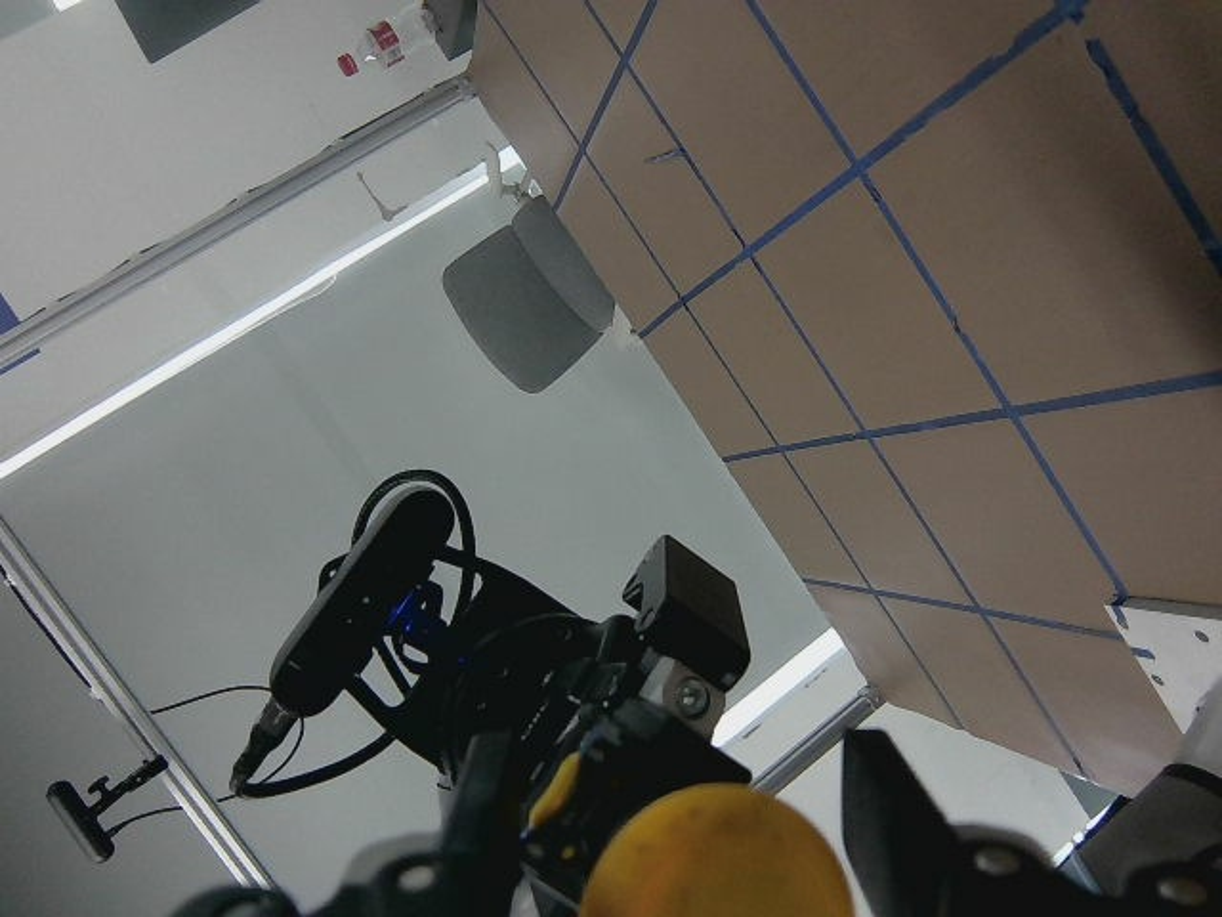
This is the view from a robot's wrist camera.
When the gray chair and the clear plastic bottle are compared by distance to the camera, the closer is the clear plastic bottle.
